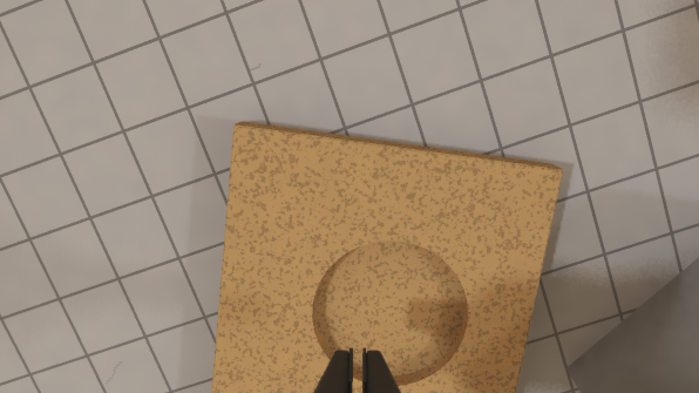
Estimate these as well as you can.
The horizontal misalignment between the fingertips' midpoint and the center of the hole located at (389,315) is 0.9cm.
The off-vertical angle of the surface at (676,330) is 0 degrees.
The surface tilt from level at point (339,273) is 0 degrees.
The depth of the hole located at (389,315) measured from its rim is 0.6cm.
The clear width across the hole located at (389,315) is 4.5cm.
